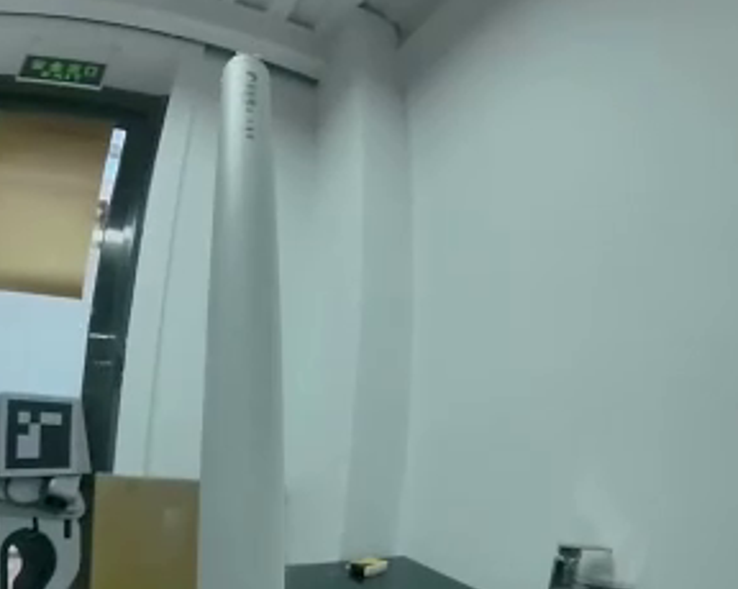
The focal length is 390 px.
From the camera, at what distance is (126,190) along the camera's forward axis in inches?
60.99

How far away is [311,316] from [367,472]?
620mm

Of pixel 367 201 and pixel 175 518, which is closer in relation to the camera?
pixel 175 518

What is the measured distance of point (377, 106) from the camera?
5.085 ft

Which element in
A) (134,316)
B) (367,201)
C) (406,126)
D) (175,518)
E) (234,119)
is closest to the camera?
(234,119)

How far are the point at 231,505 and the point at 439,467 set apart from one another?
111.1 cm

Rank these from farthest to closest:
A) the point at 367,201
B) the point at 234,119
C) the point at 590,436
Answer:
1. the point at 367,201
2. the point at 590,436
3. the point at 234,119

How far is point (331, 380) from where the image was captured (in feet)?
4.11

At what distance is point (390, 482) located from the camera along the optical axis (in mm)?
1131

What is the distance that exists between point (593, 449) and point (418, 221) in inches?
35.80

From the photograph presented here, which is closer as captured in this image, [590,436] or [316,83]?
[590,436]

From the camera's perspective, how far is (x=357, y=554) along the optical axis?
1.01 metres

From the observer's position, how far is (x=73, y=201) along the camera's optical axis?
1.41m

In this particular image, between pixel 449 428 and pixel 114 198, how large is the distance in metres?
1.63

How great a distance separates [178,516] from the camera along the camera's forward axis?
3.303 feet

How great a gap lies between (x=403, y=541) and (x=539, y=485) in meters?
0.50

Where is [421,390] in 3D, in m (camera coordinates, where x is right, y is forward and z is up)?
(0.171, 1.218, -0.291)

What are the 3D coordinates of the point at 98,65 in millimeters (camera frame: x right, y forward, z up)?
(-1049, 1383, 1079)

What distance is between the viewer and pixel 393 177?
1468mm

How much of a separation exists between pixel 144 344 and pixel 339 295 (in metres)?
0.69

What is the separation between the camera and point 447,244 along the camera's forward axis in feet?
4.25

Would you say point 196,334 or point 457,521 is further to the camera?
point 196,334

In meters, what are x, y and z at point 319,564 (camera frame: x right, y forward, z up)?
(-0.097, 0.880, -0.720)
